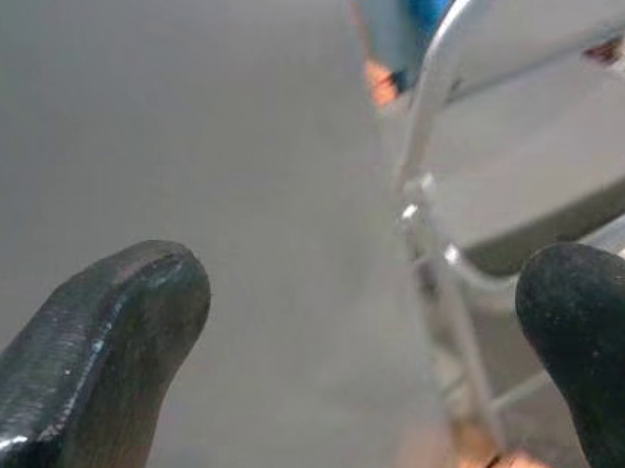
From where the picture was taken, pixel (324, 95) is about 30.6 centimeters away.
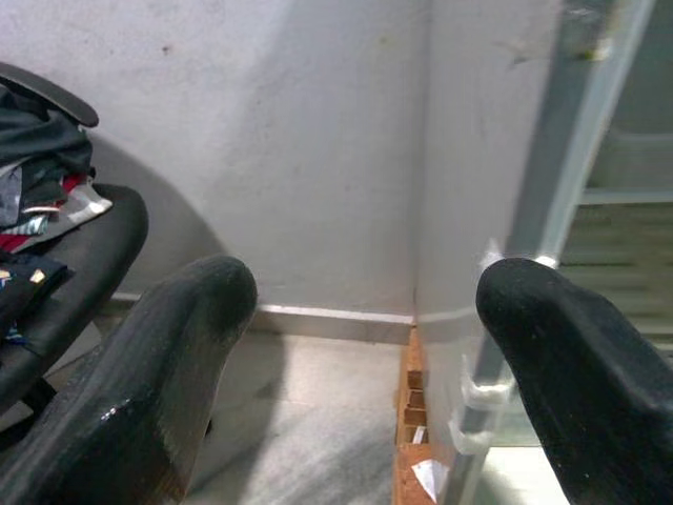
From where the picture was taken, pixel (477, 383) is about 32.9 centimeters away.
